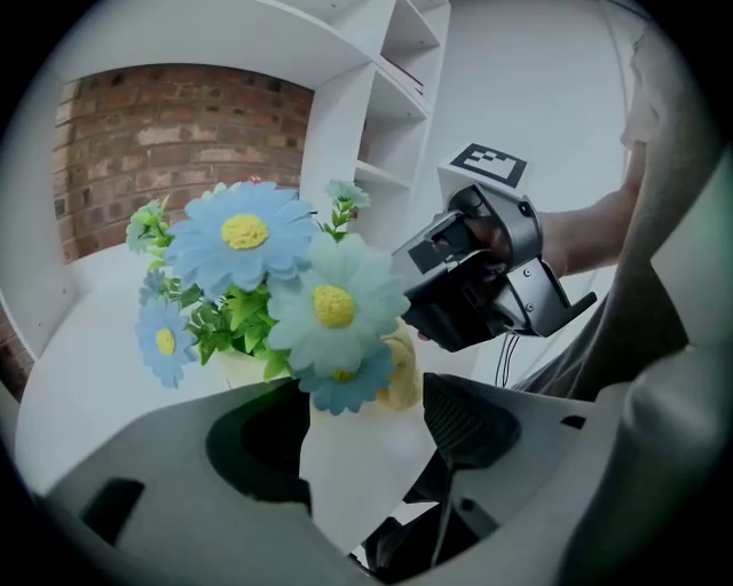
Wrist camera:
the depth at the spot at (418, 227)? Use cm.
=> 55.0
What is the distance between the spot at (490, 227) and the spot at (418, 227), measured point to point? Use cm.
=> 49.2
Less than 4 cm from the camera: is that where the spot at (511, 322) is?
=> no
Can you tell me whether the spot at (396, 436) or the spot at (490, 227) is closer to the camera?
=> spot at (490, 227)
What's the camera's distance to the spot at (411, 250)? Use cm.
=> 10.9
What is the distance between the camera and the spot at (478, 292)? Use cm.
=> 13.1
